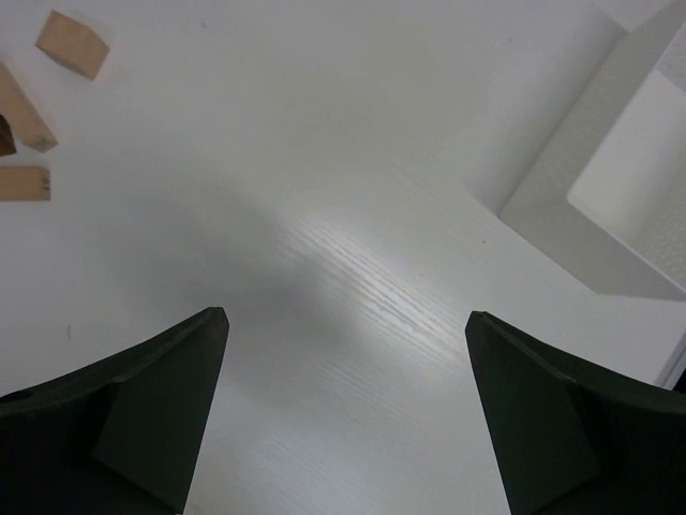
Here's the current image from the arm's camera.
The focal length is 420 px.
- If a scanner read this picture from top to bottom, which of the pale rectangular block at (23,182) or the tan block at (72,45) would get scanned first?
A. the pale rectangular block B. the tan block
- B. the tan block
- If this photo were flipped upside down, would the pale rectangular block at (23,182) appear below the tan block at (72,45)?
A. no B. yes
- A. no
